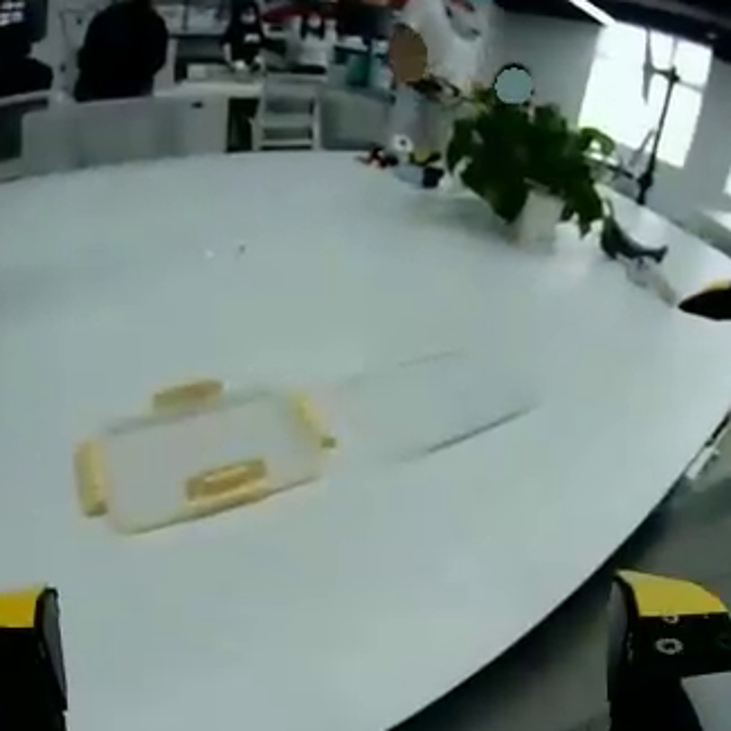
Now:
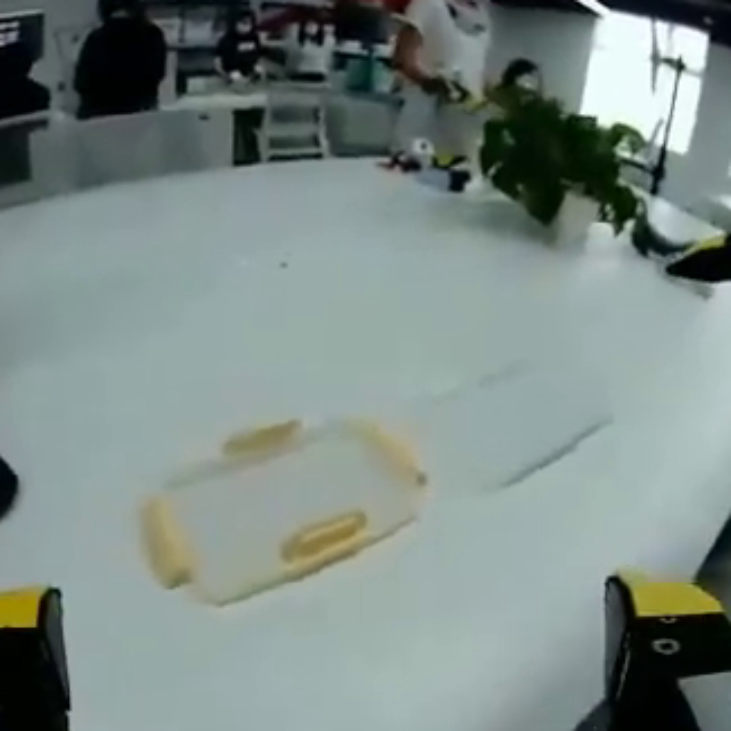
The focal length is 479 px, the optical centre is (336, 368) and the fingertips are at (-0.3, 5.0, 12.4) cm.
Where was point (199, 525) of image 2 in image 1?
[119, 466]
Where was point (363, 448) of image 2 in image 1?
[278, 412]
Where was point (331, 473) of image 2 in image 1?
[245, 432]
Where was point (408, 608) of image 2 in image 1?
[296, 554]
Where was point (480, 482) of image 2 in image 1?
[390, 451]
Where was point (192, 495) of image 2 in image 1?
[120, 442]
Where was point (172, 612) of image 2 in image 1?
[88, 537]
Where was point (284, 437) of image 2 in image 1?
[205, 396]
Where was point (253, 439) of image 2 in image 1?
[177, 394]
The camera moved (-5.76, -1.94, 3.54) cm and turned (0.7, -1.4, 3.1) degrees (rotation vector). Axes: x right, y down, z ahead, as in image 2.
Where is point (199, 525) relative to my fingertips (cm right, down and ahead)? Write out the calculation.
Match in image 1: (119, 466)
Lens distortion: too large to triangulate
Estimated depth ≈ 31.1 cm
Right of the camera ≈ -9.5 cm
Down from the camera ≈ 11.0 cm
From the fingertips = (right, down, depth) - fingertips = (-9.5, 11.0, 31.1) - (-0.3, 5.0, 12.4) = (-9.2, 6.0, 18.7) cm
If I closed now, would that point be between the fingertips? no
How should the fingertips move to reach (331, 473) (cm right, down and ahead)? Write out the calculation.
Match in image 1: (245, 432)
Lens distortion: small
Without the rotation = (245, 432) rotated by (-0.7, 1.4, -3.1) degrees = (261, 442)
Disparity in x = 261 - 331 = -70 px
Pixels from centre = 261 - 336 = -75 px
Depth = (focal length * move right - pixels from centre * move ahead) / disparity = (479 * (-5.76) - (-75) * 3.54) / (-70) = (-2759.04 - (-265.5)) / (-70) = -2493.54 / (-70) = 35.6 cm
Right of the camera ≈ -0.3 cm
Down from the camera ≈ 8.0 cm
From the fingertips = (right, down, depth) - fingertips = (-0.3, 8.0, 35.6) - (-0.3, 5.0, 12.4) = (0.0, 3.0, 23.2) cm
If I closed now, would that point be between the fingertips? no
